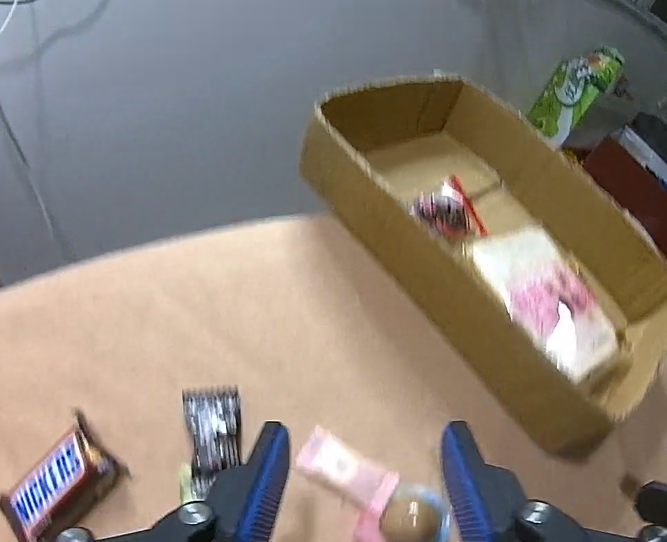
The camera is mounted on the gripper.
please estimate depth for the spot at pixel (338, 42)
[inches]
22 inches
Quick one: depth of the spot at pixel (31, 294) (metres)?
0.21 metres
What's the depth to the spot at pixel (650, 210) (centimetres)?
64 centimetres
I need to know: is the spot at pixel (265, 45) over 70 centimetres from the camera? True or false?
false
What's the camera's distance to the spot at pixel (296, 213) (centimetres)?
86 centimetres
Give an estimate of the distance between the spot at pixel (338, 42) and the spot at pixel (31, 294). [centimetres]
54 centimetres
